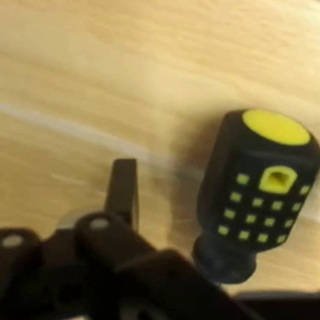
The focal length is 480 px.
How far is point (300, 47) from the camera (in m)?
0.163
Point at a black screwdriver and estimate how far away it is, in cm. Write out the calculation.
Location: (256, 212)
Opposite edges: (201, 183), (299, 215)
Size in the image = sqrt((299 - 201)**2 + (215 - 183)**2) = 103 px
Real size ~ 3.4 cm
Distance = focal length * real size / size in the image = 480 * 3.4 / 103 = 15.8 cm
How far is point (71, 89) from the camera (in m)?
0.163
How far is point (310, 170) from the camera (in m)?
0.149
